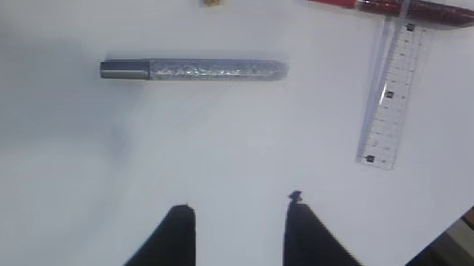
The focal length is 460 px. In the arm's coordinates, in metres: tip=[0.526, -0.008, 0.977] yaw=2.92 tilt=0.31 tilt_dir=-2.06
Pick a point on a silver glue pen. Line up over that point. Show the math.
Silver glue pen: at (139, 68)
Spot straight below the gripper: (211, 140)
Offset right in the image ≈ -0.050 m
Offset up in the image ≈ 0.051 m
Image right, in the arm's axes = (cos(yaw), sin(yaw)) = (cos(2.92), sin(2.92)) = (-0.976, 0.220)
Image up, in the arm's axes = (-sin(yaw), cos(yaw)) = (-0.220, -0.976)
Move = offset right × image right + offset up × image up = -0.050 × (-0.976, 0.220) + 0.051 × (-0.220, -0.976) = (0.038, -0.061) m
Target = tip + move = (0.526, -0.008) + (0.038, -0.061) = (0.564, -0.069) m
Length of the move = √(0.038² + (-0.061)²) = 0.072 m
Already lined up (within 0.02 m)? 0.072 ≥ 0.02, so no
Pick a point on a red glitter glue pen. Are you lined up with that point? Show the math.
Red glitter glue pen: at (366, 1)
Spot straight below the gripper: (211, 140)
Offset right in the image ≈ 0.108 m
Offset up in the image ≈ 0.100 m
Image right, in the arm's axes = (cos(yaw), sin(yaw)) = (cos(2.92), sin(2.92)) = (-0.976, 0.220)
Image up, in the arm's axes = (-sin(yaw), cos(yaw)) = (-0.220, -0.976)
Move = offset right × image right + offset up × image up = 0.108 × (-0.976, 0.220) + 0.100 × (-0.220, -0.976) = (-0.127, -0.074) m
Target = tip + move = (0.526, -0.008) + (-0.127, -0.074) = (0.399, -0.082) m
Length of the move = √((-0.127)² + (-0.074)²) = 0.147 m
Lined up (within 0.02 m)? 0.147 ≥ 0.02, so no
